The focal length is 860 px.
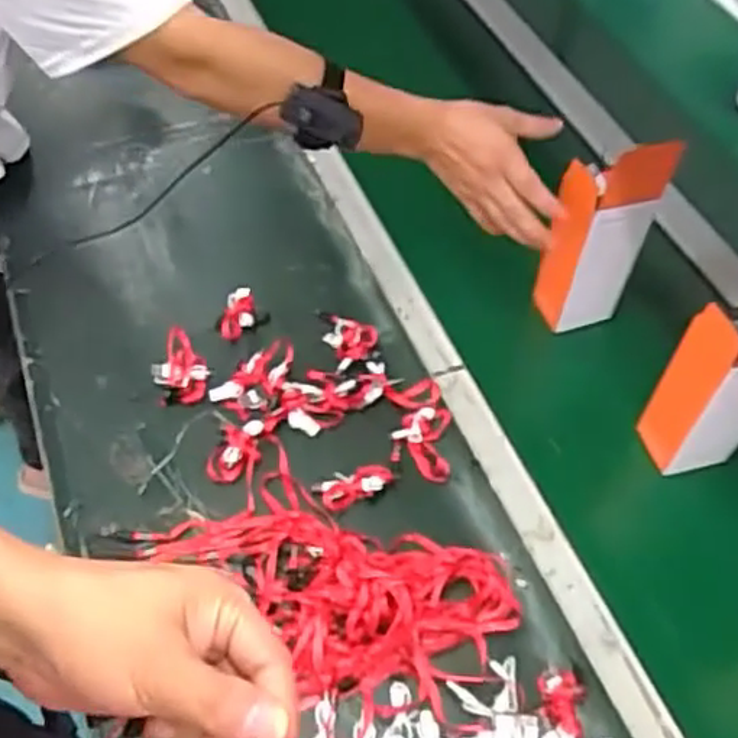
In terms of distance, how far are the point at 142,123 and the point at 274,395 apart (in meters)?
0.51

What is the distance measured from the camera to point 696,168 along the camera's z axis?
126.2 centimetres

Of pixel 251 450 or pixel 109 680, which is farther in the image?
pixel 251 450

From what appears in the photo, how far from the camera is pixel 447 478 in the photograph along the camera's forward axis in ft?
2.79

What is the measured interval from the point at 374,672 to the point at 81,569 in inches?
16.61

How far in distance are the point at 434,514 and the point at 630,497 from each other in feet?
0.94

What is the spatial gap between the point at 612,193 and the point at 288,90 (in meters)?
0.31

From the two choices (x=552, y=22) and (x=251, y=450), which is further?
(x=552, y=22)

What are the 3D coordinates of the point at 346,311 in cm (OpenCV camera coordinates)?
(-3.1, -6.5, 100.5)

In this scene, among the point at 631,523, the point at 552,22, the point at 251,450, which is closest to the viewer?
the point at 251,450

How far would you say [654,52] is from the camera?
64.79 inches

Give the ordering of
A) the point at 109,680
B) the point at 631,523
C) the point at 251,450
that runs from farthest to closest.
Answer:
the point at 631,523 > the point at 251,450 > the point at 109,680

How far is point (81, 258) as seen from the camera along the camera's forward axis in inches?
38.64

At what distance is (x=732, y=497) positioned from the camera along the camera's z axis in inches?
36.82

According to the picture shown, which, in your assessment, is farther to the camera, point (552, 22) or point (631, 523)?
point (552, 22)

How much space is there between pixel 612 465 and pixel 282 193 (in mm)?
521

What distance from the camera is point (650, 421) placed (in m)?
0.86

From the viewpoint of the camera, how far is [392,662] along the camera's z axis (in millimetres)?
735

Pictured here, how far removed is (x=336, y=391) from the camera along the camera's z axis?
902mm

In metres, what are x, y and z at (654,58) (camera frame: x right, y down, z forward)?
(0.506, -0.560, 1.657)

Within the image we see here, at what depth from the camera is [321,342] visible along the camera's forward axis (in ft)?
3.13

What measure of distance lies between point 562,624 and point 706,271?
44.8 centimetres

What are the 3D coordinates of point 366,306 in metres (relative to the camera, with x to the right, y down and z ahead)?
(-0.007, -0.071, 1.002)
